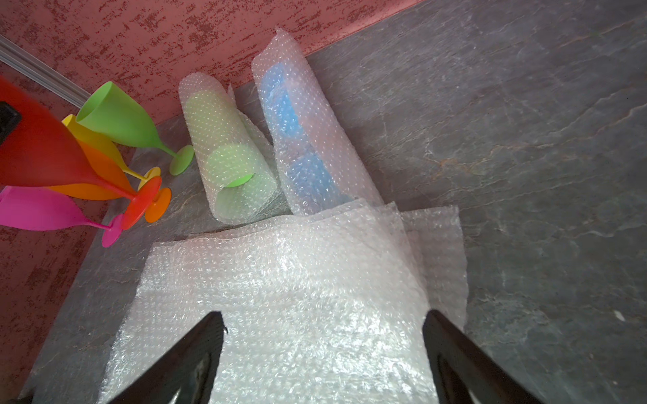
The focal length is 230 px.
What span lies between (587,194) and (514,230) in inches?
2.36

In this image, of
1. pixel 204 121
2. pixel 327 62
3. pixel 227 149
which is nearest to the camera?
pixel 227 149

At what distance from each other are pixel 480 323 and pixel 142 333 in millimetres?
388

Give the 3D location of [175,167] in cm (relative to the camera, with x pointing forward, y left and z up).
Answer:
(50.8, 32.3, 6.4)

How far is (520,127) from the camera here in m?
0.232

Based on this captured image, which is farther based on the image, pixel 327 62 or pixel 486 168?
pixel 327 62

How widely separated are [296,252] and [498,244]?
7.36 inches

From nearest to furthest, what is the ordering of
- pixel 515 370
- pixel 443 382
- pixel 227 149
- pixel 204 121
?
pixel 443 382 < pixel 515 370 < pixel 227 149 < pixel 204 121

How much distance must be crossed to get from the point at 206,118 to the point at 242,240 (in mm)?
198

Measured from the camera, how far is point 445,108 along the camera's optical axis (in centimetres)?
27.8

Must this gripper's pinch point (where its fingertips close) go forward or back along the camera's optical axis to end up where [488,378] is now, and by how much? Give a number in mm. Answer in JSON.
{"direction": "back", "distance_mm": 31}

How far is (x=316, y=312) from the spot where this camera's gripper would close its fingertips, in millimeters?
133

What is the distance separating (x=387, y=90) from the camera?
330 millimetres

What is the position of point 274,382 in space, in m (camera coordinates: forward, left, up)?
(0.212, 0.042, -0.162)

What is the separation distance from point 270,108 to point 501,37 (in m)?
0.302

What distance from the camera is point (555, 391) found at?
0.507 feet

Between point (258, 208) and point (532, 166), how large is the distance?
325mm

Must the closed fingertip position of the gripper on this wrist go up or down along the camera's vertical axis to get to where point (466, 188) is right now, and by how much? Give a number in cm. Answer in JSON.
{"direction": "up", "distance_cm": 6.0}

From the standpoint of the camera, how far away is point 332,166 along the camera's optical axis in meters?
0.211

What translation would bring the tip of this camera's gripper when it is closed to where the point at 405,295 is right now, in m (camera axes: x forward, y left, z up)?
(0.072, -0.063, -0.017)

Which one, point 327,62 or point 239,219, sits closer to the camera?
point 239,219

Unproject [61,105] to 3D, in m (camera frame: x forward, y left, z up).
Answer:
(0.584, 0.668, 0.224)

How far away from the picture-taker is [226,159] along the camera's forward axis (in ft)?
0.997

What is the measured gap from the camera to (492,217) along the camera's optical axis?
0.693 ft

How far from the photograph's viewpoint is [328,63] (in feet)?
1.371

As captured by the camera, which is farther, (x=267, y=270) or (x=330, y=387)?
(x=267, y=270)

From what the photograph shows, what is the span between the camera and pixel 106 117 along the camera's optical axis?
366 millimetres
